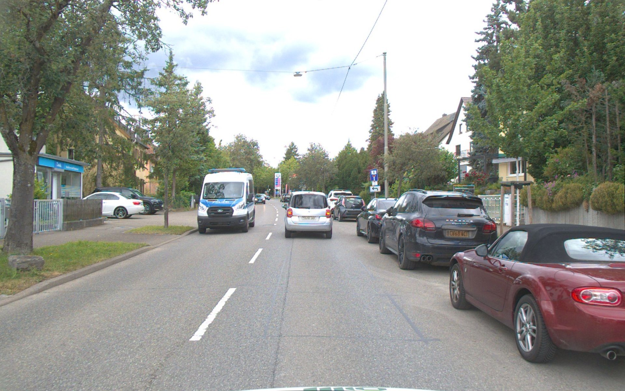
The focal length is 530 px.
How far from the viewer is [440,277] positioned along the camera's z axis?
1004 cm

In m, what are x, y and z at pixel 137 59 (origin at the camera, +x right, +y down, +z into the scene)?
(-5.15, -3.62, 15.05)

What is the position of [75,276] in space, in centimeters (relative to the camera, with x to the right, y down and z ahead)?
(-466, 153, 1009)

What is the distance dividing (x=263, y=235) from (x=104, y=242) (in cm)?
577

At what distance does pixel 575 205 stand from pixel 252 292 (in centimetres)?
1209

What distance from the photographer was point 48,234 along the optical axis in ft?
58.6

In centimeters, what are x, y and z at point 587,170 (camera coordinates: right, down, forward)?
(929, -71, 1811)

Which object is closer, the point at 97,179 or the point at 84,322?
the point at 84,322

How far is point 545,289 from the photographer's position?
4.84 meters

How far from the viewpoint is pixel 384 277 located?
9.72 m

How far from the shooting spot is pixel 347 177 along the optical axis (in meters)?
66.7

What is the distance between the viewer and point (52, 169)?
2976 centimetres

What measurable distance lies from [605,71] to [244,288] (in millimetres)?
17142

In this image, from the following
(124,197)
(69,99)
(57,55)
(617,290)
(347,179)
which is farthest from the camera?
(347,179)

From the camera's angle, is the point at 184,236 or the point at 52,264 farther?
the point at 184,236

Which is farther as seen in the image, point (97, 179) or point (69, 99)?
point (97, 179)

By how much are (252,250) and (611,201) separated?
31.8 feet

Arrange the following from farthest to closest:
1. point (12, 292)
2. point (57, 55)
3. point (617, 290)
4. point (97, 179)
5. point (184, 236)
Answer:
point (97, 179)
point (184, 236)
point (57, 55)
point (12, 292)
point (617, 290)

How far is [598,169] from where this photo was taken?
55.1ft

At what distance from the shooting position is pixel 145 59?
15002 millimetres

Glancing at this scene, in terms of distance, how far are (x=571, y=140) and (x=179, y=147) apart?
51.0ft

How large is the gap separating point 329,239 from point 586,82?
9561 mm

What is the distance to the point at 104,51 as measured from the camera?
39.7 ft
